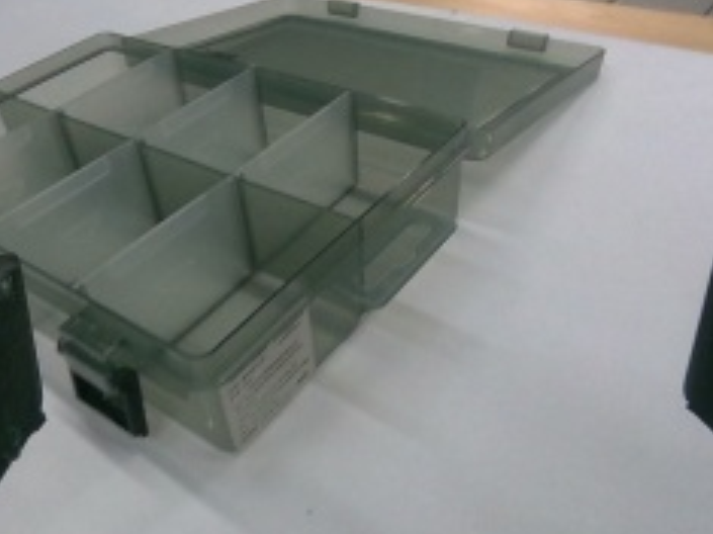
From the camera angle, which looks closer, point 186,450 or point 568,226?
point 186,450

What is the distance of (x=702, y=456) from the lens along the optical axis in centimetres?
17.2

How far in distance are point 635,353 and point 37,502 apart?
0.571ft

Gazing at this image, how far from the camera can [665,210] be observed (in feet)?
0.820

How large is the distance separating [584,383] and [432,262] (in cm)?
6.8

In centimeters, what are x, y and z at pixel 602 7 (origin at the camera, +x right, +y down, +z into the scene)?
(16.4, -17.4, 45.7)

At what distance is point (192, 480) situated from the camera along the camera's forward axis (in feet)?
0.565

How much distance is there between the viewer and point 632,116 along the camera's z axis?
30.3 cm

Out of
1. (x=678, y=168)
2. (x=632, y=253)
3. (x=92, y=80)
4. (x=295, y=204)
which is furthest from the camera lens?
(x=92, y=80)

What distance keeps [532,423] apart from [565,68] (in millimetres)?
211

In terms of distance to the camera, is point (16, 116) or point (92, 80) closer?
point (16, 116)

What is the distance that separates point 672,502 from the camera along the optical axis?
0.163 meters

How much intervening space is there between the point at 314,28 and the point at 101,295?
0.870 feet

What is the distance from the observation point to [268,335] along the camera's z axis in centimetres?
16.3

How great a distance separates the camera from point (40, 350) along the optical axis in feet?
0.692

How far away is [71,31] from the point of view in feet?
1.422

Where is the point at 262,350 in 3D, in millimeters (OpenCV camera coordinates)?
(-24, 21, 165)

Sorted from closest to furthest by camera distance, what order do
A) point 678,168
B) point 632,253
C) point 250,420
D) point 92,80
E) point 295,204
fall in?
point 250,420 < point 295,204 < point 632,253 < point 678,168 < point 92,80

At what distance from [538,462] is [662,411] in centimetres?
3.9

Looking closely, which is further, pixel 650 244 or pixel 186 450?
pixel 650 244

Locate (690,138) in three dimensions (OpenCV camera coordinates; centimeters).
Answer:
(13.9, -5.4, 28.7)

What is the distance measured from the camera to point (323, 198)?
25.4 centimetres

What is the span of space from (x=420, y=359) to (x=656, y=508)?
2.89 inches
